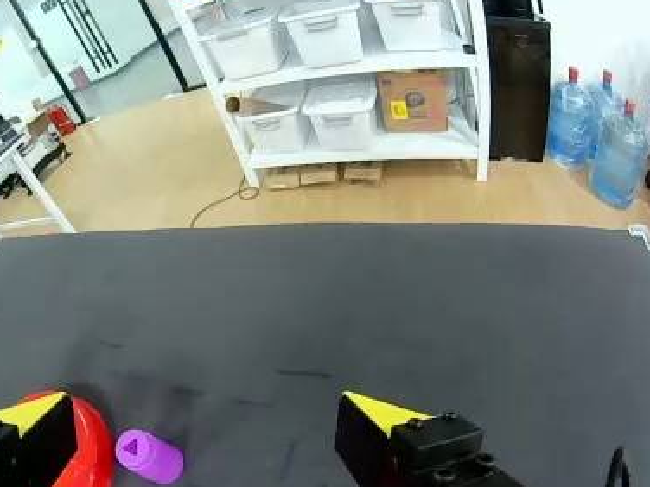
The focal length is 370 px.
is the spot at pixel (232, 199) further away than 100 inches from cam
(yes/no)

no

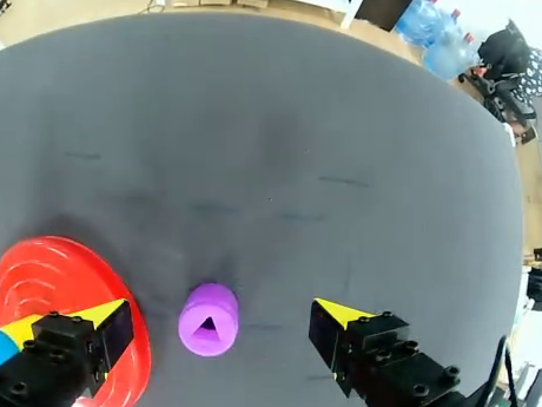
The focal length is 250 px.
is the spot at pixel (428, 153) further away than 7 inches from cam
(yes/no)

yes

